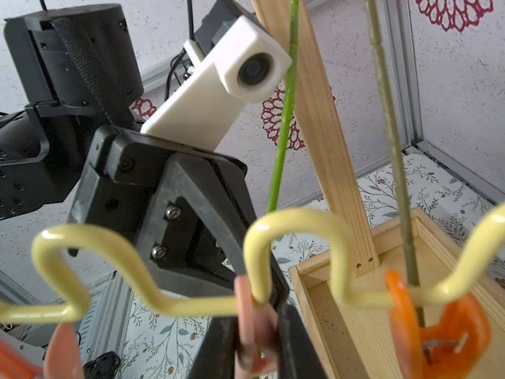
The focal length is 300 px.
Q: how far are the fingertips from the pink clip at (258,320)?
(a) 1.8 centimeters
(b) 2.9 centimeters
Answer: a
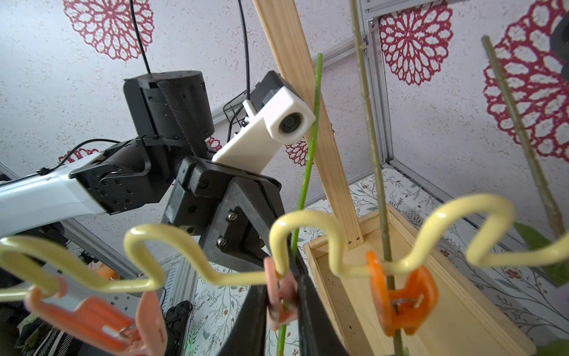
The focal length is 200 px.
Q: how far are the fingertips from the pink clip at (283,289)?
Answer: 1.6 centimeters
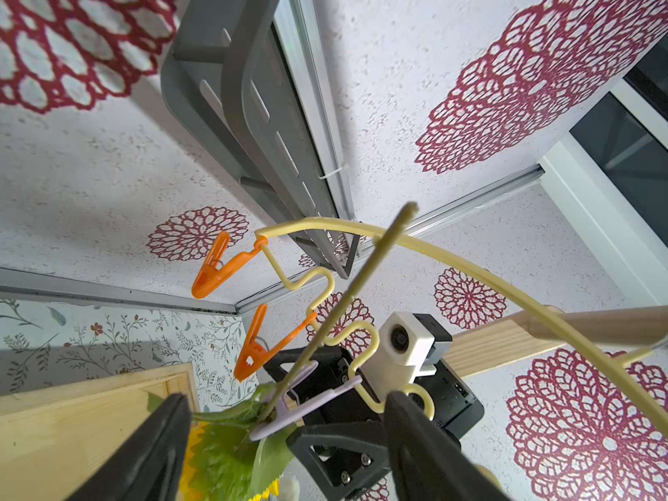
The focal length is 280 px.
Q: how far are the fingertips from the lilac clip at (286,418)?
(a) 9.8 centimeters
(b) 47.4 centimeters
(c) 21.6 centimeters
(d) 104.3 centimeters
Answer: a
